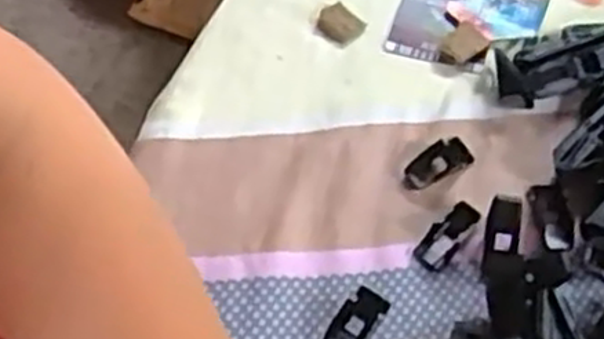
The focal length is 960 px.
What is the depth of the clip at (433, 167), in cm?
53.3
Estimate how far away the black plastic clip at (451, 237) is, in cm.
50.9
